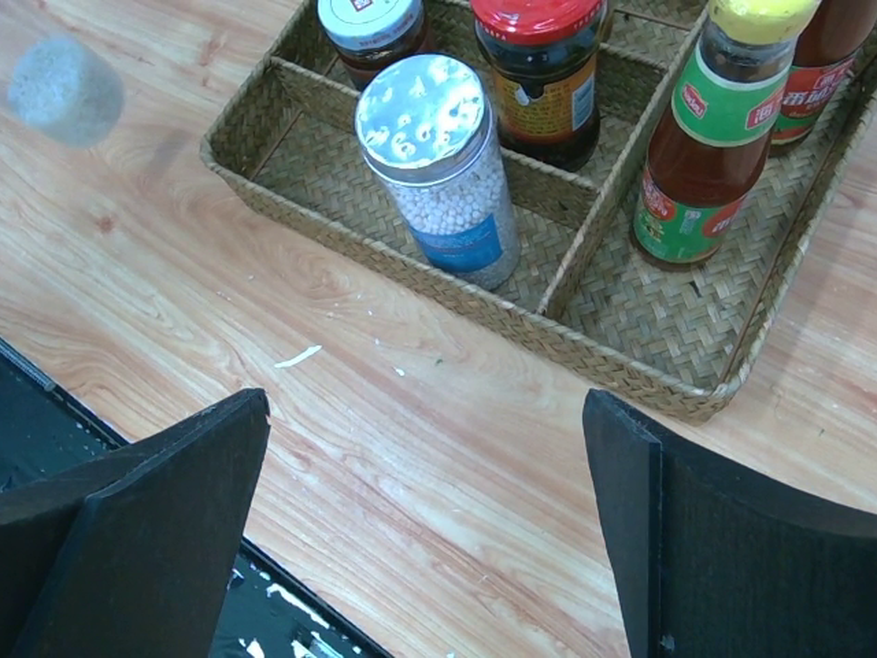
[request] Estimate the left/right move needed to align the gripper with the woven tray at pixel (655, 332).
[reply] right 12.9 centimeters
[request] Along the approach axis only, how far from the fingertips to the woven tray?
[reply] about 14.1 centimeters
[request] Compute the depth of the white-lidded jar at pixel (425, 119) in camera coordinates.
[reply] about 24.3 centimeters
